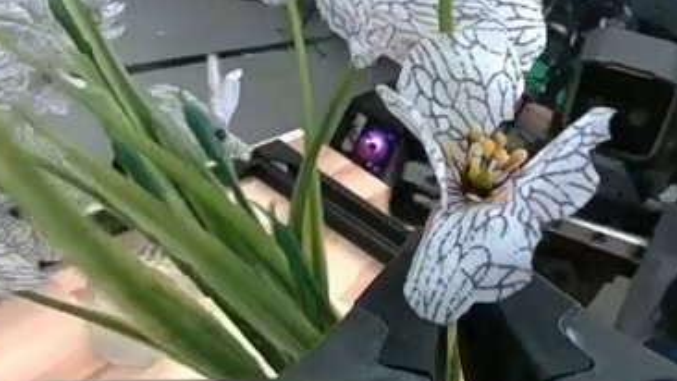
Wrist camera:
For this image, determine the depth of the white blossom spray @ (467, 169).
9.3cm.
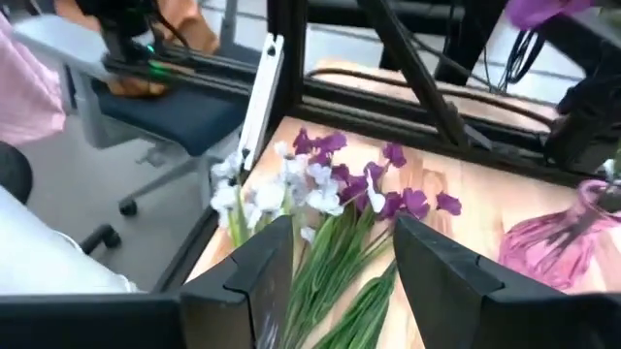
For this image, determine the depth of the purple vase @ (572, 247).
25.0cm.
